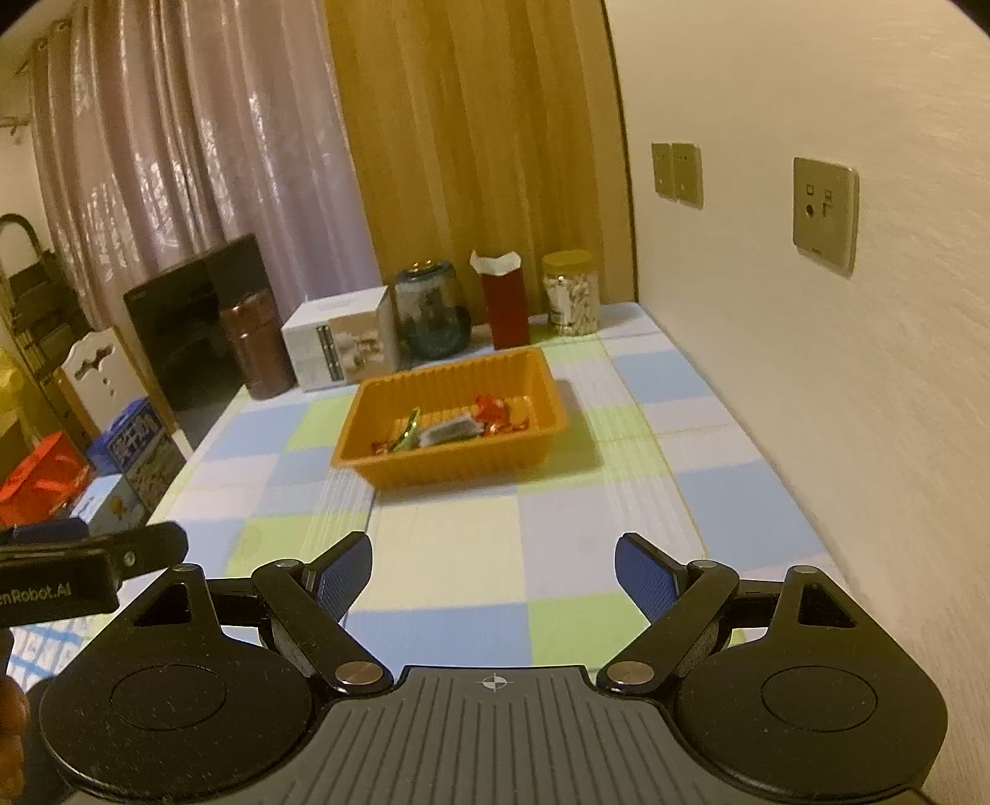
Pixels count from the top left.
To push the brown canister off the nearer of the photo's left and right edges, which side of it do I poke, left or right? right
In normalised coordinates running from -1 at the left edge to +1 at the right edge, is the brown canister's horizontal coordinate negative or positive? negative
